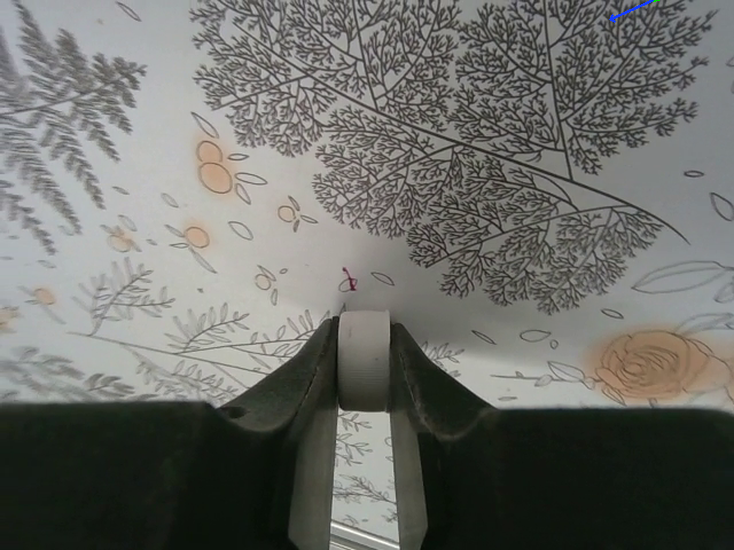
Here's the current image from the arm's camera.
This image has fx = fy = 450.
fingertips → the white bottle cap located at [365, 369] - 1.6 centimeters
